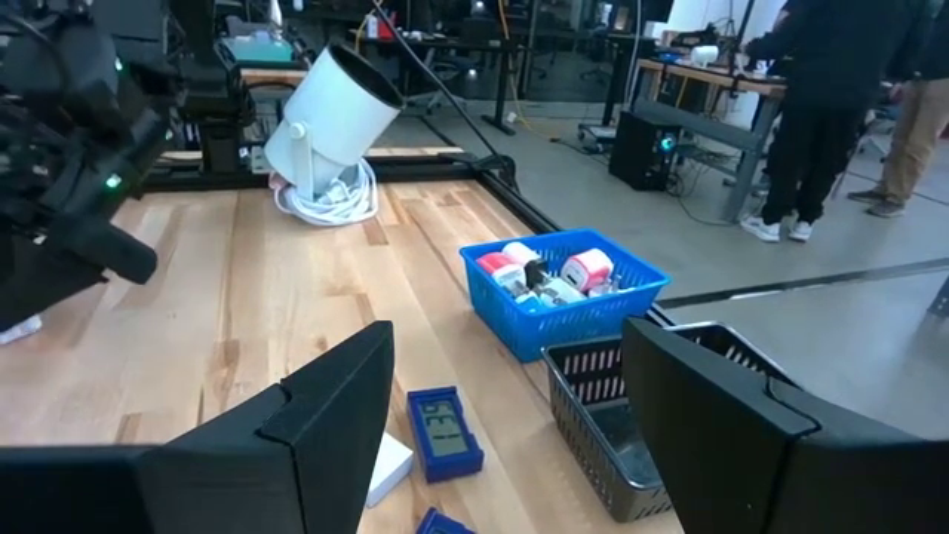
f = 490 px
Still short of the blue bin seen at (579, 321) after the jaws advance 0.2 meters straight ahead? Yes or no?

yes

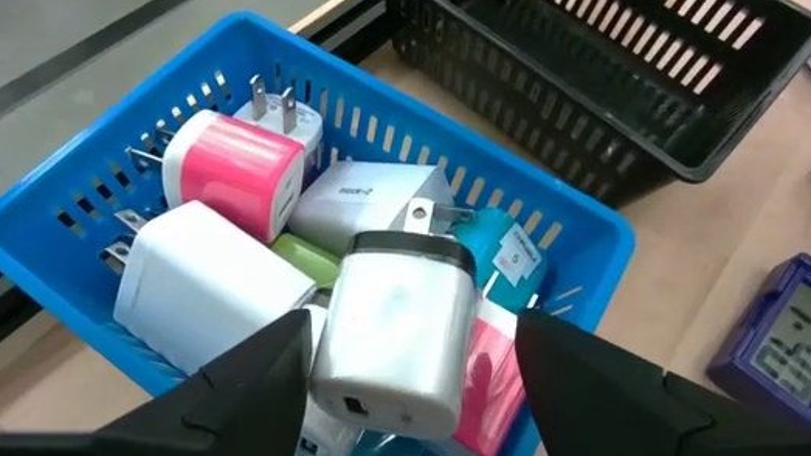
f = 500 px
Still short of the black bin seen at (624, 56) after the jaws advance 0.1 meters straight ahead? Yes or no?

yes

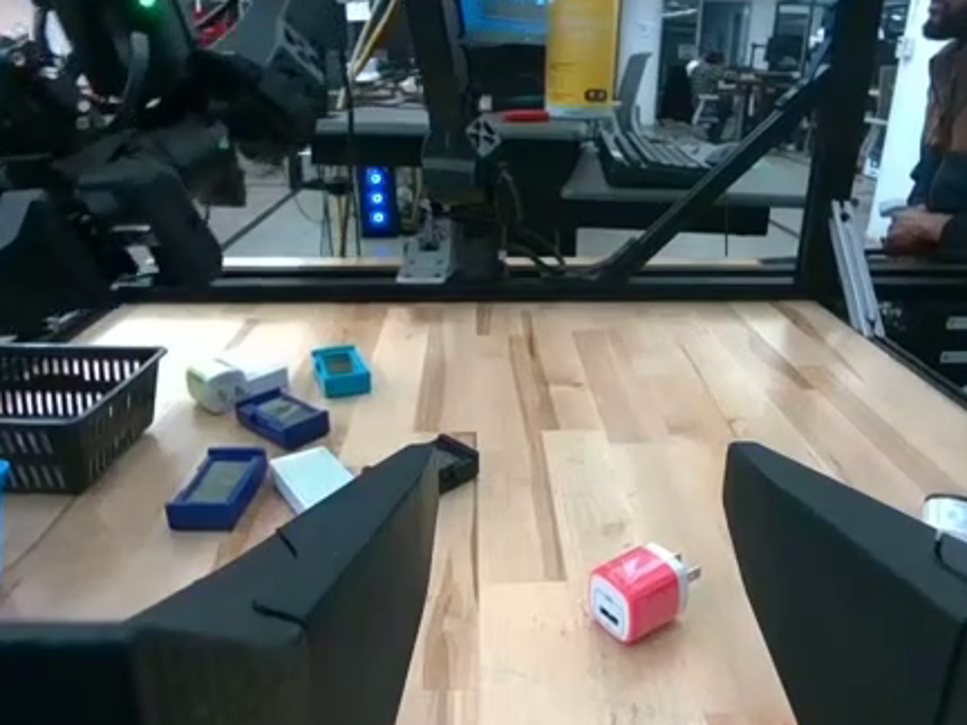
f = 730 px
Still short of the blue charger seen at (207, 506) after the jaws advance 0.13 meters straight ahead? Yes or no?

yes

